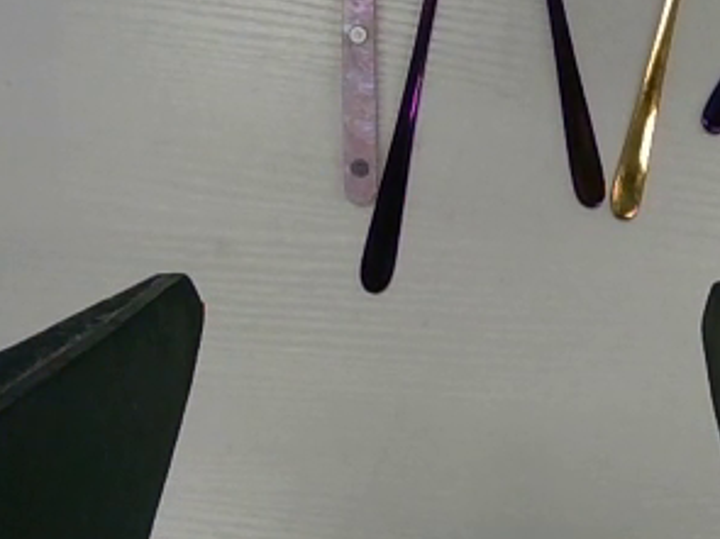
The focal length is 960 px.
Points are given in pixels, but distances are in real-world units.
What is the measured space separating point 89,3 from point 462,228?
151 mm

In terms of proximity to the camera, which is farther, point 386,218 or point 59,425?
point 386,218

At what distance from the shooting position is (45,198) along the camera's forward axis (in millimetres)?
343

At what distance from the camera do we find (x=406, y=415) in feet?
1.121

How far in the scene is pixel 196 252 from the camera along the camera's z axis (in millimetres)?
341

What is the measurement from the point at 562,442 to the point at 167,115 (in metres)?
0.180

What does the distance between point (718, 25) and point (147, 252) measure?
0.716 feet

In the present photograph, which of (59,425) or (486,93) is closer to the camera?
(59,425)

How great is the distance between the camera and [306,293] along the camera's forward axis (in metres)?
0.341

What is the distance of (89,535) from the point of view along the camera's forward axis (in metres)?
0.119

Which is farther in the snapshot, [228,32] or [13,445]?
[228,32]

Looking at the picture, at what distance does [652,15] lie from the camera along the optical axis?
0.328 meters

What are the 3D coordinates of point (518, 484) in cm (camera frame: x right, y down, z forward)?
(5.7, 7.6, 34.1)

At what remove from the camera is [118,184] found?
341 millimetres

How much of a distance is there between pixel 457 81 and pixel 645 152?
0.236 ft

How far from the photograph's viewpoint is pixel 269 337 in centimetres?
34.2

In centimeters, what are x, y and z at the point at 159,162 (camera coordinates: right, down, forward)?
(-6.8, -3.8, 34.0)

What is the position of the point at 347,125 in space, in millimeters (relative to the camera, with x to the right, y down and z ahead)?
(-4, -50, 332)

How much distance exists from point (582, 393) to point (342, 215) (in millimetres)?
106

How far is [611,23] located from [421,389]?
147mm

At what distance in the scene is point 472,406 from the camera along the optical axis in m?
0.340
